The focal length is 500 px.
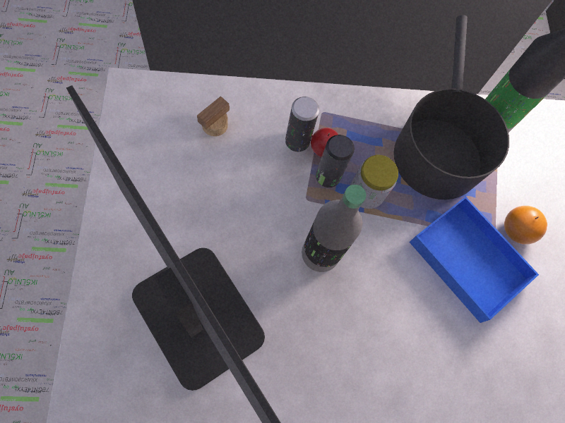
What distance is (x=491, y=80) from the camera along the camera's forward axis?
192.7cm

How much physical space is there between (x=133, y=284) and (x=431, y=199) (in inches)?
24.47

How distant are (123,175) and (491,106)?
0.76 metres

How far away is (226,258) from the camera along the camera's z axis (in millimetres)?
963

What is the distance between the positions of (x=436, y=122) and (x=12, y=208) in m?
1.29

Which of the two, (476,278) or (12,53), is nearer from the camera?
(476,278)

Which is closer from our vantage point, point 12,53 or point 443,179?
point 443,179

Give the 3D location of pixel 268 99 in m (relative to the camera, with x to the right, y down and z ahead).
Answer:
(-0.032, -0.247, 1.099)

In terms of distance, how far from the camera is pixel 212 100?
108.5cm

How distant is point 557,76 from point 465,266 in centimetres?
39.0

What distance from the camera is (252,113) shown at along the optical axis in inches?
42.62

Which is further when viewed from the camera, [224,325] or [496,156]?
[496,156]

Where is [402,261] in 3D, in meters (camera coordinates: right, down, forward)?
(0.237, 0.099, 0.994)

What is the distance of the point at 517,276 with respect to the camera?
100.1cm

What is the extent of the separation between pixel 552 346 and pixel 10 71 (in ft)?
6.00

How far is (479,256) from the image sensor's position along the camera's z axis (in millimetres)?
1009

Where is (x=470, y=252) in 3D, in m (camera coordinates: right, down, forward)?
(0.378, 0.082, 1.011)

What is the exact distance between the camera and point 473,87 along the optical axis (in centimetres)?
163.7

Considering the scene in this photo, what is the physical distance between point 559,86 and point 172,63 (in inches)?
57.94

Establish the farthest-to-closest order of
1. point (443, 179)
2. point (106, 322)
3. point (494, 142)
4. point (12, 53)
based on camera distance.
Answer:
point (12, 53) → point (494, 142) → point (443, 179) → point (106, 322)

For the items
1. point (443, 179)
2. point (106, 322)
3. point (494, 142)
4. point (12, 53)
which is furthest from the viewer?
point (12, 53)

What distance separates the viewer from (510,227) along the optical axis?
99.2cm

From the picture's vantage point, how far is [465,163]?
108.1 centimetres
